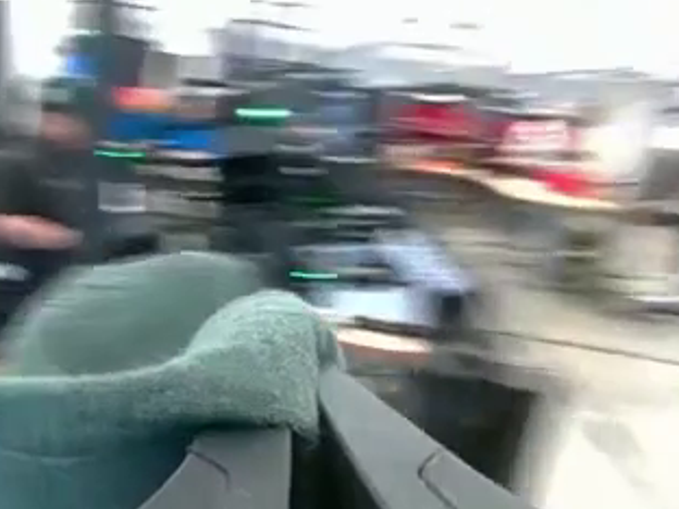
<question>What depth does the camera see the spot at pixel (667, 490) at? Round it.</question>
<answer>roughly 313 cm</answer>
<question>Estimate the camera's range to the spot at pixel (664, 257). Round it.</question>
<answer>roughly 491 cm</answer>
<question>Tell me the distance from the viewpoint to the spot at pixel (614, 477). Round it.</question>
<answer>roughly 318 cm</answer>
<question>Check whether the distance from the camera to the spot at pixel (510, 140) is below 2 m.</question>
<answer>no</answer>
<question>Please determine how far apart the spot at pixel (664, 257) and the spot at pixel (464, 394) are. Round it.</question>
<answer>roughly 461 cm</answer>
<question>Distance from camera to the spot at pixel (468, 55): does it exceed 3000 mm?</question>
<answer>yes</answer>
